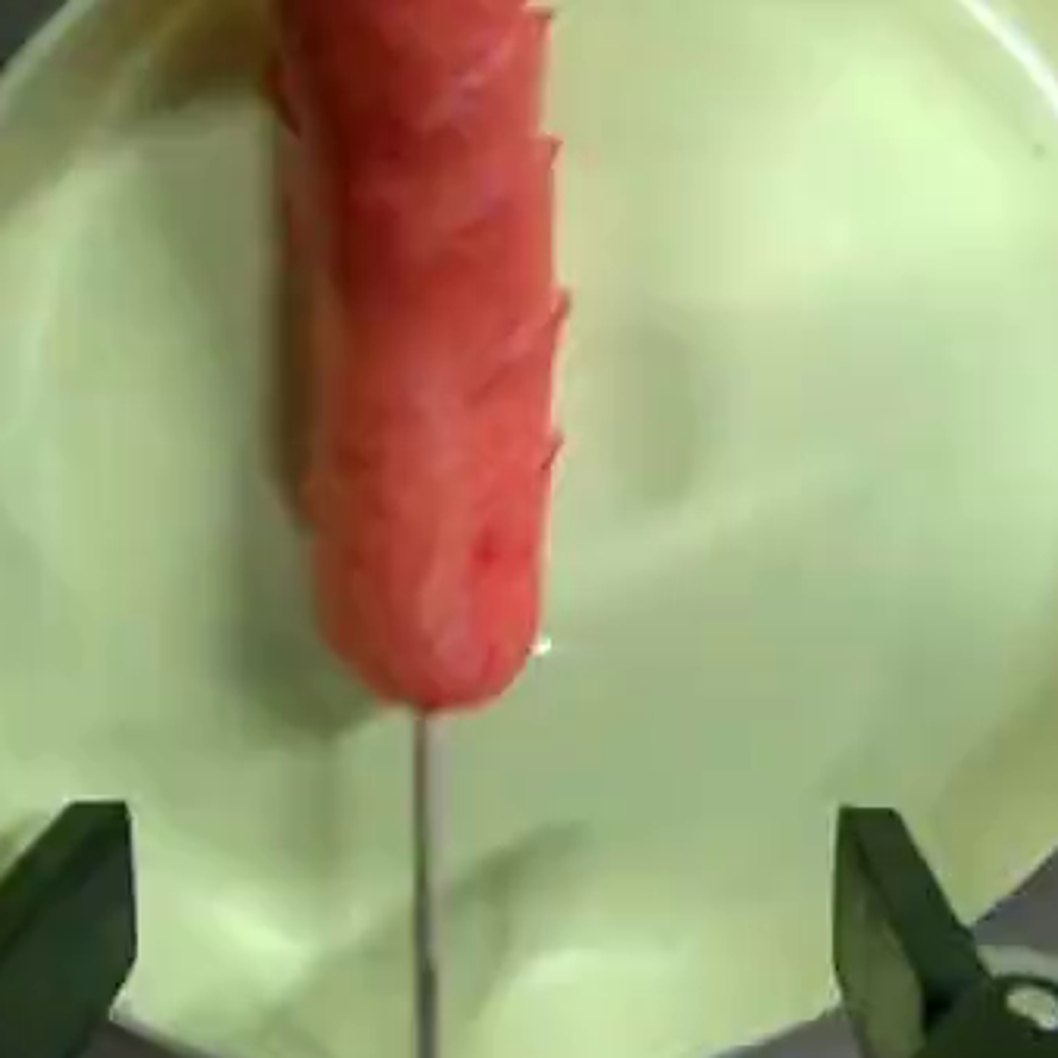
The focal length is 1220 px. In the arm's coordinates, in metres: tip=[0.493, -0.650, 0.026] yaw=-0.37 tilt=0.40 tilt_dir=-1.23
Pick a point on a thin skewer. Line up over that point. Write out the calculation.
Thin skewer: at (430, 918)
Going straight down, the gripper lands at: (461, 731)
Gap right in the image ≈ -0.007 m
Gap up in the image ≈ -0.029 m
Image right, in the arm's axes = (cos(yaw), sin(yaw)) = (cos(-0.37), sin(-0.37)) = (0.932, -0.362)
Image up, in the arm's axes = (-sin(yaw), cos(yaw)) = (0.362, 0.932)
Move = gap right · image right + gap up · image up = -0.007 · (0.932, -0.362) + (-0.029) · (0.362, 0.932) = (-0.017, -0.024) m
Target = tip + move = (0.493, -0.650) + (-0.017, -0.024) = (0.476, -0.674) m
Distance to move = √((-0.017)² + (-0.024)²) = 0.029 m
Lined up already (within 0.02 m)? 0.029 ≥ 0.02, so no
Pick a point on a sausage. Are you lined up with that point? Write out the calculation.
Sausage: at (417, 264)
Going straight down, the gripper lands at: (461, 731)
Gap right in the image ≈ -0.005 m
Gap up in the image ≈ 0.074 m
Image right, in the arm's axes = (cos(yaw), sin(yaw)) = (cos(-0.37), sin(-0.37)) = (0.932, -0.362)
Image up, in the arm's axes = (-sin(yaw), cos(yaw)) = (0.362, 0.932)
Move = gap right · image right + gap up · image up = -0.005 · (0.932, -0.362) + 0.074 · (0.362, 0.932) = (0.022, 0.071) m
Target = tip + move = (0.493, -0.650) + (0.022, 0.071) = (0.515, -0.579) m
Distance to move = √(0.022² + 0.071²) = 0.074 m
Lined up (within 0.02 m)? 0.074 ≥ 0.02, so no
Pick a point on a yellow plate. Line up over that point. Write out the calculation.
Yellow plate: at (865, 452)
Going straight down, the gripper lands at: (461, 731)
Gap right in the image ≈ 0.060 m
Gap up in the image ≈ 0.035 m
Image right, in the arm's axes = (cos(yaw), sin(yaw)) = (cos(-0.37), sin(-0.37)) = (0.932, -0.362)
Image up, in the arm's axes = (-sin(yaw), cos(yaw)) = (0.362, 0.932)
Move = gap right · image right + gap up · image up = 0.060 · (0.932, -0.362) + 0.035 · (0.362, 0.932) = (0.069, 0.011) m
Target = tip + move = (0.493, -0.650) + (0.069, 0.011) = (0.562, -0.639) m
Distance to move = √(0.069² + 0.011²) = 0.070 m
Lined up already (within 0.02 m)? 0.070 ≥ 0.02, so no
